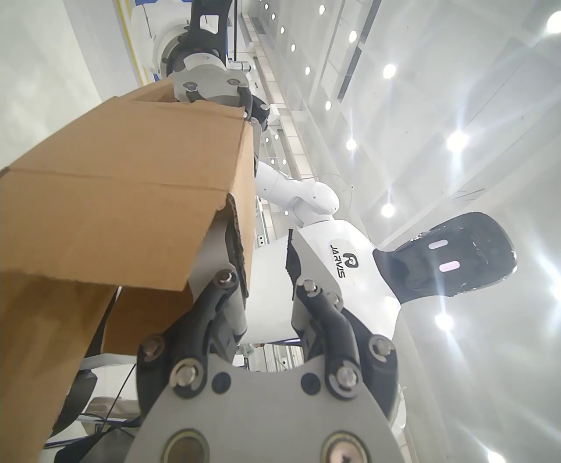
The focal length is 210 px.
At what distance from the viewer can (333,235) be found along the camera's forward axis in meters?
0.454

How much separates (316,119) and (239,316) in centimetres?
667.2

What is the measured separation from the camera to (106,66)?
1.645m

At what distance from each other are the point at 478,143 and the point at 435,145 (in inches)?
25.46

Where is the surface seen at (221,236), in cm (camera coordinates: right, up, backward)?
(-2.3, 0.0, -10.5)

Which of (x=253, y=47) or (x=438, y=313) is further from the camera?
(x=253, y=47)

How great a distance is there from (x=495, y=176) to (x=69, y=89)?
4857 mm

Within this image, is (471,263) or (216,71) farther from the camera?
(471,263)

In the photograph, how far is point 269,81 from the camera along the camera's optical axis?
6.323m

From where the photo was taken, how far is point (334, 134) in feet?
17.601

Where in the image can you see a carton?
(119, 183)

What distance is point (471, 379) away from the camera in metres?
3.192

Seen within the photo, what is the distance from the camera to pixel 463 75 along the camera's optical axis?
3.016 metres

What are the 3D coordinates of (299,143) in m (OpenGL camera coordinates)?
(0.950, 2.769, -6.261)

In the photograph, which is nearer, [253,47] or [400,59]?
[400,59]

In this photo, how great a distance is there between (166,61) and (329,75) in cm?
637.3

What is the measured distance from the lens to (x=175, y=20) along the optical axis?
0.194 m

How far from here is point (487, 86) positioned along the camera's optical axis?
2.808 metres
